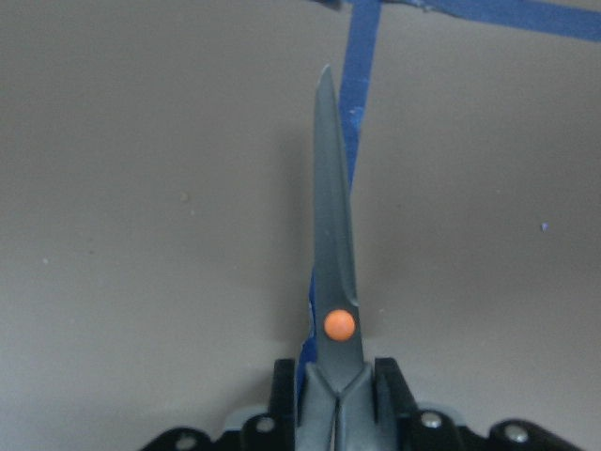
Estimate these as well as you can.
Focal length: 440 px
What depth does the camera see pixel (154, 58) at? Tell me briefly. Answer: 15.6 cm from the camera.
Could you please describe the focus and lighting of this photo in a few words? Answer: Slightly blurry, with dim lighting.
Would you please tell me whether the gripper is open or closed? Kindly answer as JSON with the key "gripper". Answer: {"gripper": "closed"}
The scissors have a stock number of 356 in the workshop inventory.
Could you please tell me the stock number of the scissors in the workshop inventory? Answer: The stock number of the scissors is 356.
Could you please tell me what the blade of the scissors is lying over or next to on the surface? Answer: The blade is lying over and alongside a strip of blue tape.
